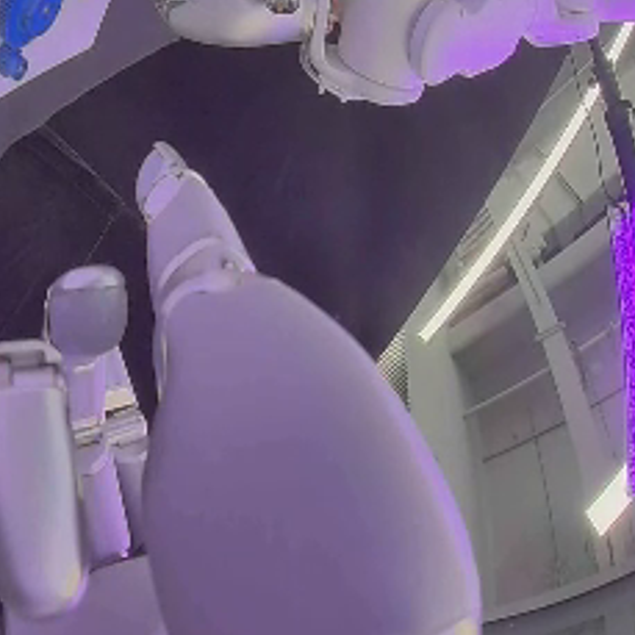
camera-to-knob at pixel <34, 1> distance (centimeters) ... 15.9
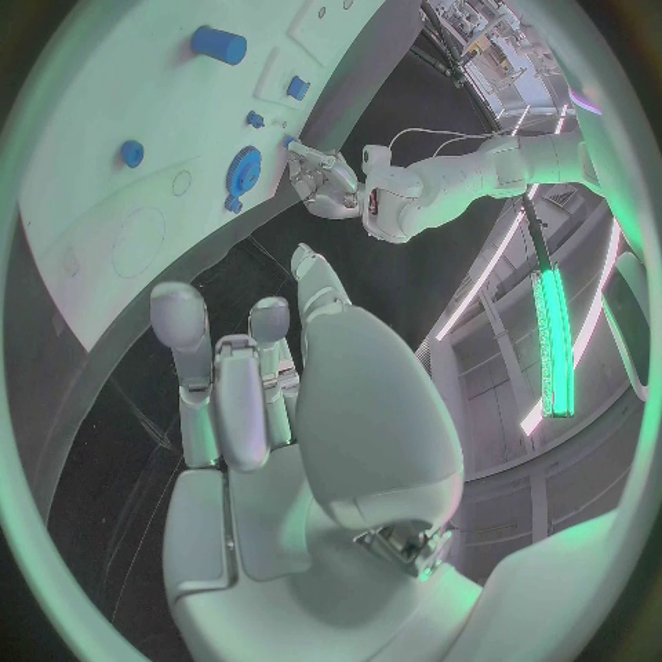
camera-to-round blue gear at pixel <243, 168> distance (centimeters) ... 19.0
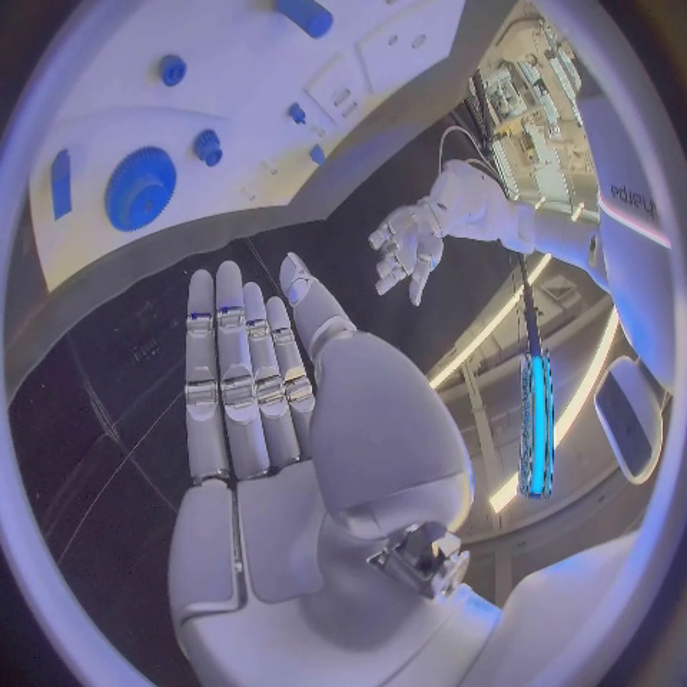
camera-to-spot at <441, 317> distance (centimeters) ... 118.8
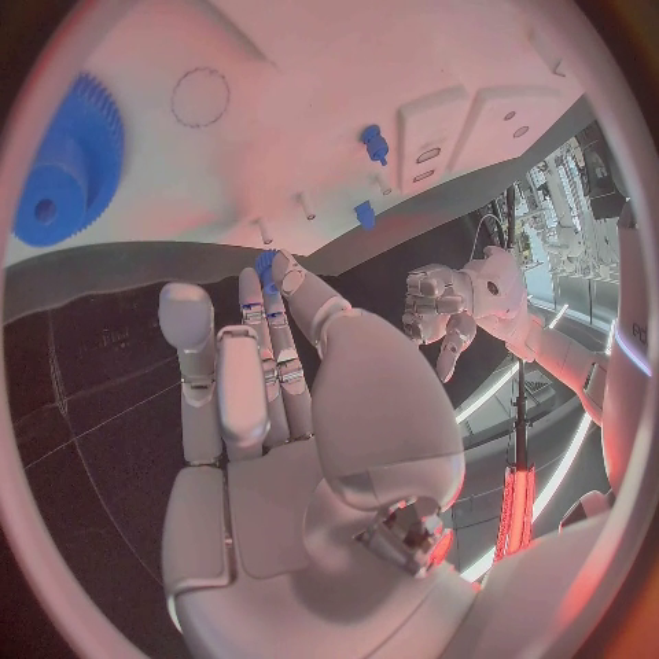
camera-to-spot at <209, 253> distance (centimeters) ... 15.3
